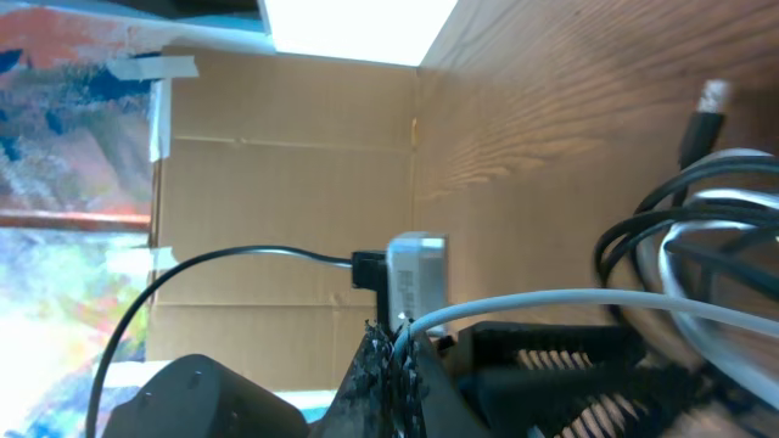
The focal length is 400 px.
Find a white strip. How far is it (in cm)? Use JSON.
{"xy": [155, 67], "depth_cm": 88.8}
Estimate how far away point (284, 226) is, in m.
0.927
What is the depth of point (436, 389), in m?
0.064
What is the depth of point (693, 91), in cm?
24.2
